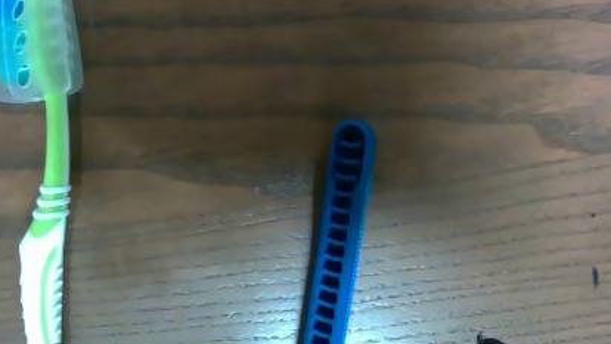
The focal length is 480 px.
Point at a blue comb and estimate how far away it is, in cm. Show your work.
Position in the image: (354, 138)
Opposite edges: (310, 289), (351, 295)
Apparent span = √((351 − 310)² + (295 − 289)²) = 41 px
Real span ≈ 1.1 cm
Depth = focal length × real span / apparent span = 480 × 1.1 / 41 = 12.9 cm
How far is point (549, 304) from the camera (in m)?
0.14
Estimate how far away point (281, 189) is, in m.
0.14
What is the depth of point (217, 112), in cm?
13.3
